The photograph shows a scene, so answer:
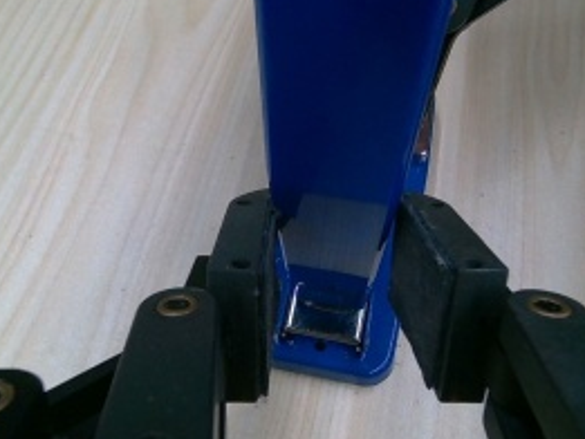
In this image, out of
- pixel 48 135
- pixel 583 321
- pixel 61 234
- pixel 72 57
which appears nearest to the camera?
pixel 583 321

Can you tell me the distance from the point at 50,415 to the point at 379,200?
2.53 inches

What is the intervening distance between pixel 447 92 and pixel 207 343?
192mm

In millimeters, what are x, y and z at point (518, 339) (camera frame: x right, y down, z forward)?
(32, 17, 67)

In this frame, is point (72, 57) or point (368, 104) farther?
point (72, 57)

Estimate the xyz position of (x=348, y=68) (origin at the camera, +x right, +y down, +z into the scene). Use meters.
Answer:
(0.008, -0.023, 0.074)

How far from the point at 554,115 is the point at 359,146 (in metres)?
0.173

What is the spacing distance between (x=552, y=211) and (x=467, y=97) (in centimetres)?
6.4

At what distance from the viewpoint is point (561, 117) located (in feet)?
0.711

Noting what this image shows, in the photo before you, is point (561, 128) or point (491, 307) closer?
point (491, 307)

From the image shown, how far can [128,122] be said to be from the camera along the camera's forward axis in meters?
0.213

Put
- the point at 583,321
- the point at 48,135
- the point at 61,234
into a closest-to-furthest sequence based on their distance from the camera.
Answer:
the point at 583,321 → the point at 61,234 → the point at 48,135

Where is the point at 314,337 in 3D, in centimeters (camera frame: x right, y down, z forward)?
(0.7, 3.8, 15.7)

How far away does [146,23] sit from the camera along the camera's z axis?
0.788ft

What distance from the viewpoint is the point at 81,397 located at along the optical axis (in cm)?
6.6

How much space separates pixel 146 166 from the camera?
0.203 meters

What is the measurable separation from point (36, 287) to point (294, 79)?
147mm

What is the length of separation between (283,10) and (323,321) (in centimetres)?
10.9

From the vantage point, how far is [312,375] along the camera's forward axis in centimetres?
16.4

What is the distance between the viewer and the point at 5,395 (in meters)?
0.059

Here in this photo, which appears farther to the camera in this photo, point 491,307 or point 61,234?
point 61,234

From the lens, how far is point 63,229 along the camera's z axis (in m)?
0.190

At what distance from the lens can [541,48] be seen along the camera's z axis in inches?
9.31
